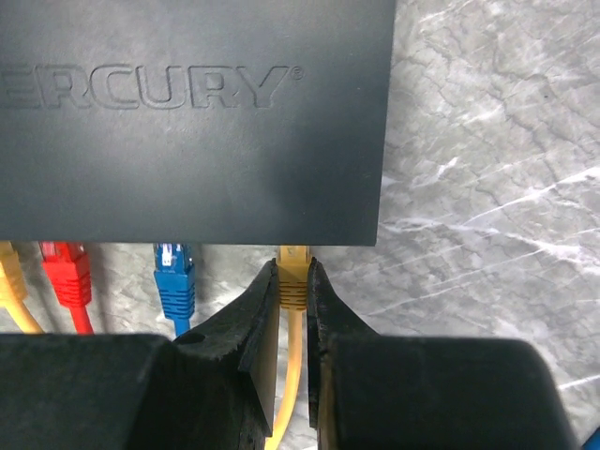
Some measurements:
Between point 249,435 and point 54,297, the greater distance from the camera belongs to point 54,297.
Of point 572,154 and point 151,112, the shallower in depth is point 151,112.
From where the picture was taken, point 328,227 is about 0.121m away.
Between point 254,43 and point 151,283, the one lying at greater depth is point 151,283.
Straight-line distance, point 54,297 to point 249,435: 0.142m.
The direct distance between point 151,112 and point 151,283 works out to 0.081m.
